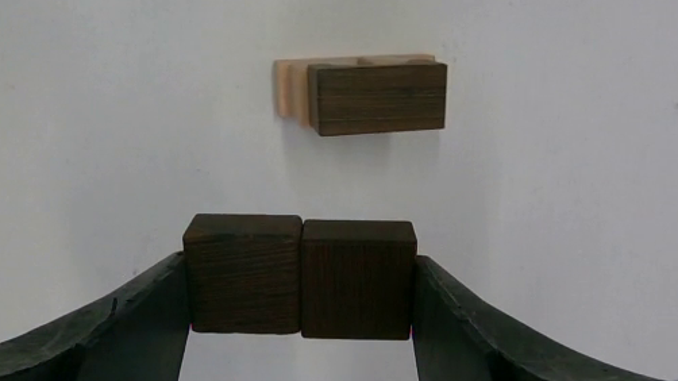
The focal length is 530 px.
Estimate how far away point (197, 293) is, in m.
0.136
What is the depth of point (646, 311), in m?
0.397
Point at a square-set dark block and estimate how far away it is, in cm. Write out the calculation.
Location: (242, 256)
Edge pixels: (243, 215), (243, 331)
Apparent span = 331 − 215 = 116 px
Actual span ≈ 3.0 cm
Distance = focal length × actual span / apparent span = 530 × 3.0 / 116 = 13.7 cm
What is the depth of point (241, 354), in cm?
35.2
